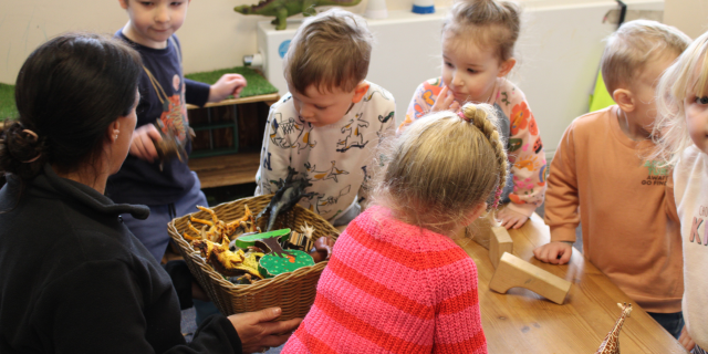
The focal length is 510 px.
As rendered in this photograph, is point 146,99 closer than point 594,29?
Yes

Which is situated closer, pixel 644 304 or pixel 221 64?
pixel 644 304

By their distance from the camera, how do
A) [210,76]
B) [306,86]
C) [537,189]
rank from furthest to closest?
[210,76]
[537,189]
[306,86]

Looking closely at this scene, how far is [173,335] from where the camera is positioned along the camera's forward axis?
91cm

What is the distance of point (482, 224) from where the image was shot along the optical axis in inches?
46.6

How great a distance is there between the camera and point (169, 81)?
1.52 m

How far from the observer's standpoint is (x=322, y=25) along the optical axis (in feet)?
3.97

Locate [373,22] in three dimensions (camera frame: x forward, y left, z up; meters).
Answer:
(2.51, -0.10, 0.76)

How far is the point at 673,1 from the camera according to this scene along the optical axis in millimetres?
2955

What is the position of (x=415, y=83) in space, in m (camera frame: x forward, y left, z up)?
(2.70, -0.33, 0.50)

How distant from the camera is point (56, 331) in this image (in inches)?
28.8

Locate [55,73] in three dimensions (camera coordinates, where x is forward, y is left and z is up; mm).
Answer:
(758, 446, 155)

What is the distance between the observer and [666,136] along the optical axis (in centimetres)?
108

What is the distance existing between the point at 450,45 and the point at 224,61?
1.53m

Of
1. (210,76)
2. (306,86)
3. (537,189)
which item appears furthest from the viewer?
(210,76)

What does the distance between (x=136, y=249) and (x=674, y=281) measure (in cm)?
121

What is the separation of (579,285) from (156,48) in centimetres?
130

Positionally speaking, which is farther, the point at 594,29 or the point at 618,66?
the point at 594,29

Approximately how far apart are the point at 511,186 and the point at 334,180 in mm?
494

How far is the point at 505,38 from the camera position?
1.36 meters

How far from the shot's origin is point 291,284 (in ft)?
3.26

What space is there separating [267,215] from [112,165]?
1.51 ft

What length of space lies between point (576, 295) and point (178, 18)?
1275mm
